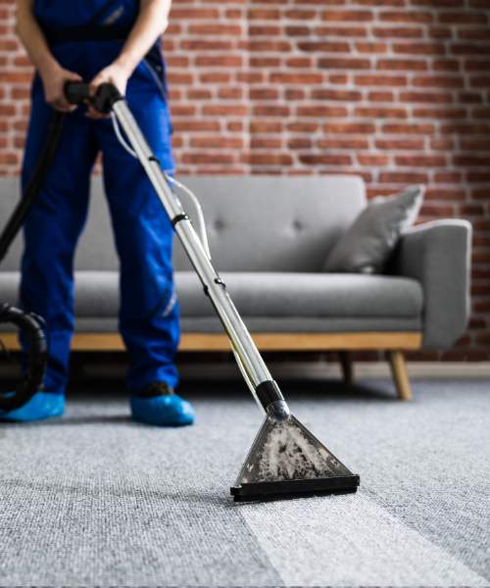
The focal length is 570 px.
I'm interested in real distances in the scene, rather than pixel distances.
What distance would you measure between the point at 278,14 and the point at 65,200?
5.85 feet

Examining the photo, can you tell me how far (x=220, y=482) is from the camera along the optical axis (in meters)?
0.84

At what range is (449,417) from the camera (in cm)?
143

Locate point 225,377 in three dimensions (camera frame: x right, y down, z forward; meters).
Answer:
(-0.09, 0.37, 2.54)

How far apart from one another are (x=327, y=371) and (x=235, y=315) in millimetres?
1830

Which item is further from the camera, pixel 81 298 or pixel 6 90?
pixel 6 90

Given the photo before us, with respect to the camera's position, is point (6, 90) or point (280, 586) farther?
point (6, 90)

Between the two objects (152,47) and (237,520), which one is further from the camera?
(152,47)

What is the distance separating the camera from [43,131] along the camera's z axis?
1.42 m

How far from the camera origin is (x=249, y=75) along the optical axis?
2697mm

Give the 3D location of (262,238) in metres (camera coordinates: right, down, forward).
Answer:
(0.07, -0.23, 2.35)

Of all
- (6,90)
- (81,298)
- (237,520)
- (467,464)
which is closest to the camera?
(237,520)

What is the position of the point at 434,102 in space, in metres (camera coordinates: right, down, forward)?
(0.90, -0.91, 2.72)

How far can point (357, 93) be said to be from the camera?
8.91 ft

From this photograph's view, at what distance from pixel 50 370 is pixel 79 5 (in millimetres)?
896

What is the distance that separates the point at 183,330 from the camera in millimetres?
1781

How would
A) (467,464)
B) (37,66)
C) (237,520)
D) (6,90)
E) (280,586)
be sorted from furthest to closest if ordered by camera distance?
(6,90)
(37,66)
(467,464)
(237,520)
(280,586)

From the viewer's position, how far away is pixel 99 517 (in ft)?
2.23

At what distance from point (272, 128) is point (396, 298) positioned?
4.10ft

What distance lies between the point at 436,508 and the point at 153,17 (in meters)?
1.22

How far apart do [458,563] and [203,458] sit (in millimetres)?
531

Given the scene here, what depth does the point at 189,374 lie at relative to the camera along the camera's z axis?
2547 millimetres

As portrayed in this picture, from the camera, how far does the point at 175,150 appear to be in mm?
2664
